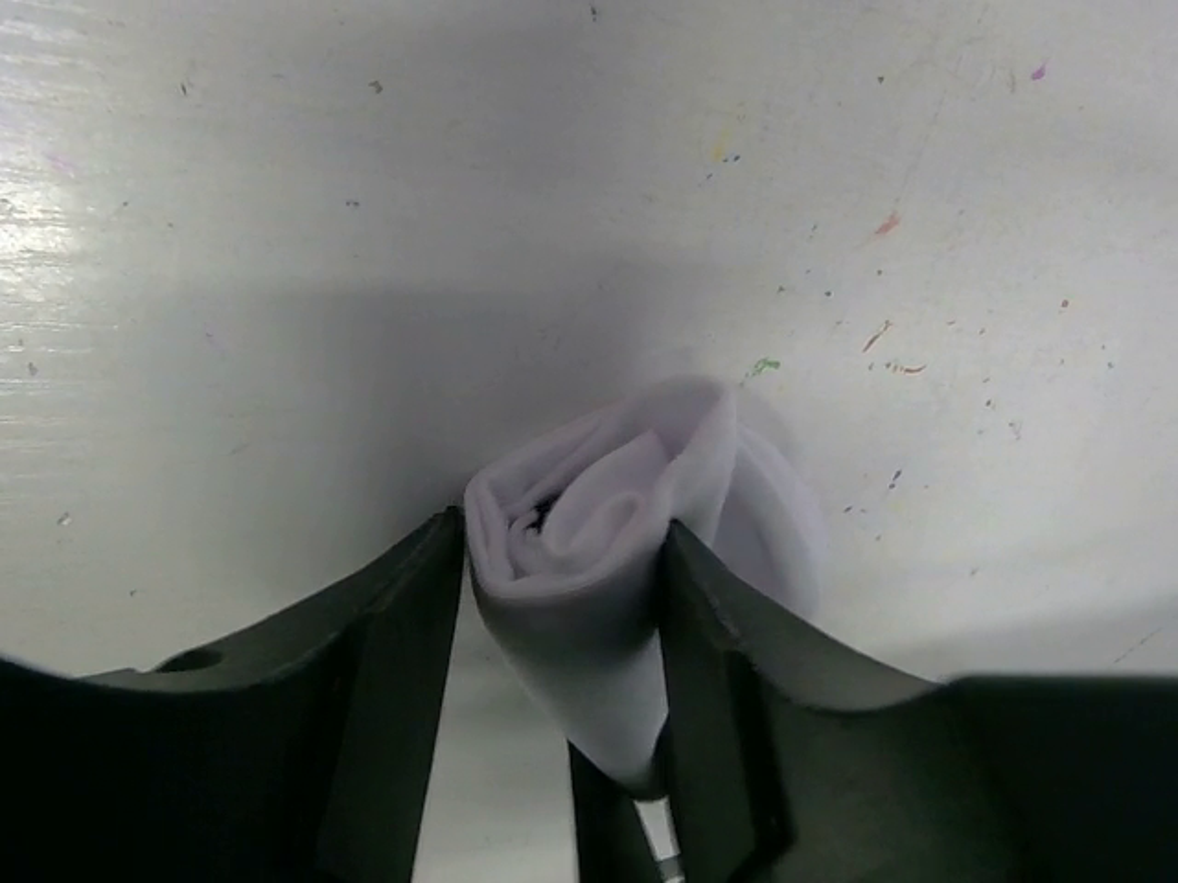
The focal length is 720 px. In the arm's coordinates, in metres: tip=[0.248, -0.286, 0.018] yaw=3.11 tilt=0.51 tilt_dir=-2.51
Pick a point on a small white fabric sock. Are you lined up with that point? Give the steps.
Small white fabric sock: at (665, 455)
Going straight down, the gripper lands at: (557, 531)
Offset right in the picture ~ 0.021 m
Offset up in the picture ~ 0.017 m
Picture right, in the arm's axes = (cos(yaw), sin(yaw)) = (cos(3.11), sin(3.11)) = (-1.000, 0.032)
Picture up, in the arm's axes = (-sin(yaw), cos(yaw)) = (-0.032, -1.000)
Move = offset right * picture right + offset up * picture up = 0.021 * (-1.000, 0.032) + 0.017 * (-0.032, -1.000) = (-0.022, -0.016) m
Target = tip + move = (0.248, -0.286) + (-0.022, -0.016) = (0.226, -0.302) m
Length of the move = sqrt((-0.022)**2 + (-0.016)**2) = 0.027 m
Lined up (within 0.02 m)? 0.027 >= 0.02, so no
